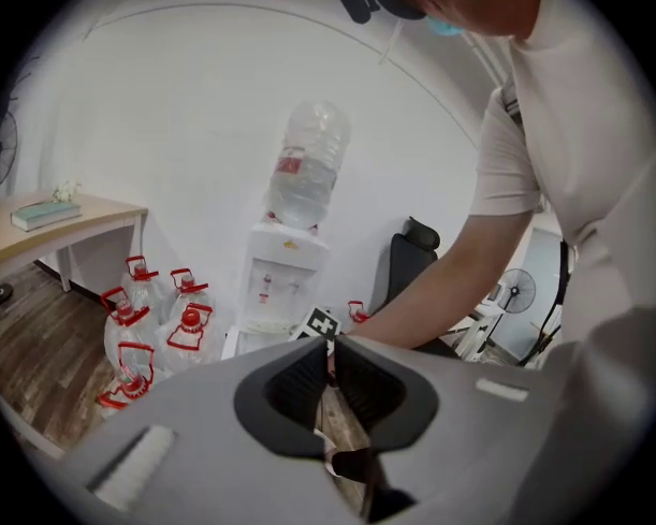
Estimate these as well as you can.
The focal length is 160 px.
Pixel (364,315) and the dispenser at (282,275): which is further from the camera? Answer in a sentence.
Pixel (364,315) lies farther out.
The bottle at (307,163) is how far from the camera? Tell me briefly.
Looks like 52.3cm.
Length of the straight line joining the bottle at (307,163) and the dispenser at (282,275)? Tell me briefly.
~42.6cm
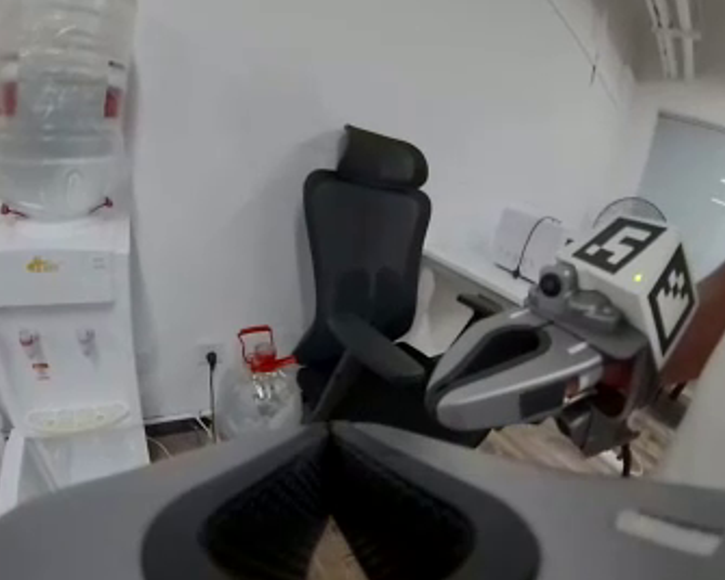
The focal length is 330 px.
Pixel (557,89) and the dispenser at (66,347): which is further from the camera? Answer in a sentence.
Pixel (557,89) lies farther out.
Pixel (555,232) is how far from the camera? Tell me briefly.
Looks like 121.4cm.
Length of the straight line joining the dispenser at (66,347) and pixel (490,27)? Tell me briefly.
~181.7cm
